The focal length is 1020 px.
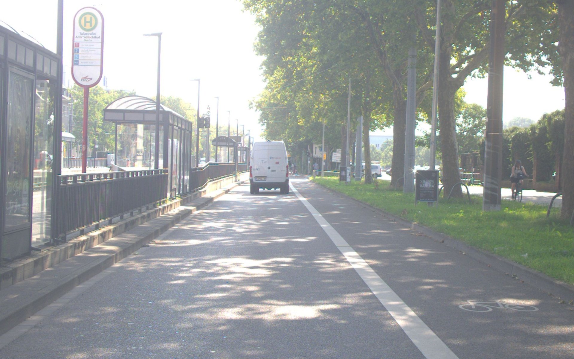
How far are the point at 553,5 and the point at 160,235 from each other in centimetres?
1707

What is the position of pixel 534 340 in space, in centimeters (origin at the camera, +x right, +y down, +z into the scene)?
(209, 137, 858)

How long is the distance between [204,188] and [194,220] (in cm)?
1409

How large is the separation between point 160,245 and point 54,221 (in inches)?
191

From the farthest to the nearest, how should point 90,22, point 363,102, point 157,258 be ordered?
point 363,102, point 90,22, point 157,258

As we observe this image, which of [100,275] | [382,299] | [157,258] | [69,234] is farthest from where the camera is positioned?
[157,258]

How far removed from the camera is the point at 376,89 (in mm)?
67906

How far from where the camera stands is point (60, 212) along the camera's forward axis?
45.6 feet

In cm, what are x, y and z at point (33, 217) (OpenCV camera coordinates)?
(-300, 49, 1220)

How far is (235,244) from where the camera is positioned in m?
18.3

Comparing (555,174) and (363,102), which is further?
(363,102)

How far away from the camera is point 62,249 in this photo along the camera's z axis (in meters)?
13.4

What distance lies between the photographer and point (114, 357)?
7.87 meters

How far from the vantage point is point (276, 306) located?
10483 mm

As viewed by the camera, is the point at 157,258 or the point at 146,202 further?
the point at 146,202

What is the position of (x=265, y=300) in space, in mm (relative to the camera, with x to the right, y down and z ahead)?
(-210, 1316, 10931)

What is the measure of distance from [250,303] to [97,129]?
8.04 meters

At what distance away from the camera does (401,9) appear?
46.9 metres

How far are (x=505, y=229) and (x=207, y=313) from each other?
10773mm

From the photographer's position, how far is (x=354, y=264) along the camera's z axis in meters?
14.8

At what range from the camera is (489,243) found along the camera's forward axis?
653 inches

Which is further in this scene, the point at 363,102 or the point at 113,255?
the point at 363,102

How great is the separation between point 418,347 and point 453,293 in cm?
345
